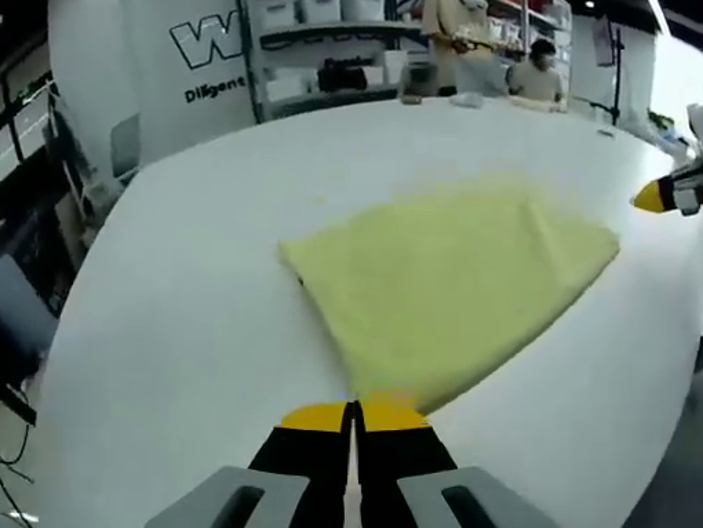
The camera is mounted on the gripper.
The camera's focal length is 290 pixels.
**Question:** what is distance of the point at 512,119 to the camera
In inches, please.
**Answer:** 31.5 in from the camera.

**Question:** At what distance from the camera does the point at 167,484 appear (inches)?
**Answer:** I'd say 4.9 in.

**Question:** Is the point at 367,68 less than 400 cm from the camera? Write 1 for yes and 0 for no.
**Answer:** 1

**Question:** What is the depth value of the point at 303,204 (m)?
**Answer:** The camera is 0.384 m from the point at 303,204.

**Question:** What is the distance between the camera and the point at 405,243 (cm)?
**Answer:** Depth: 28.7 cm.

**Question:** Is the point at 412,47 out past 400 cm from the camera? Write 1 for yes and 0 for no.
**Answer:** 0

